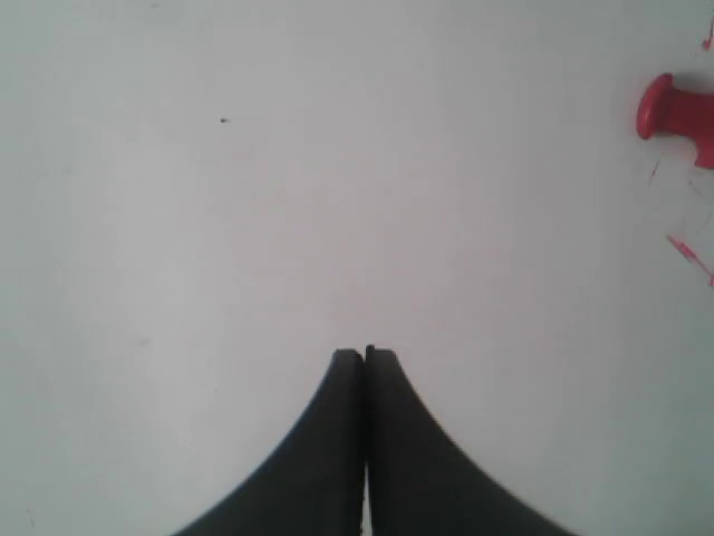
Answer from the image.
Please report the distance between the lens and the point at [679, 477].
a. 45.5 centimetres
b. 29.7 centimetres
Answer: b
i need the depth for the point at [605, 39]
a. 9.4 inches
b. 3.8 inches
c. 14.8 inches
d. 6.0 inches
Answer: a
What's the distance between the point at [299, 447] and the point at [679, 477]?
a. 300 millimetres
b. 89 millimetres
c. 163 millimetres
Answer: a
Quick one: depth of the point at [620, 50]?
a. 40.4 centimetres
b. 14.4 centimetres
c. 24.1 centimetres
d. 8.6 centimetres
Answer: c
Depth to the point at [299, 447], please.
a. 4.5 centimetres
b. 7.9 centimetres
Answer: b
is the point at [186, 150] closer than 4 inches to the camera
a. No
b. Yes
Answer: a
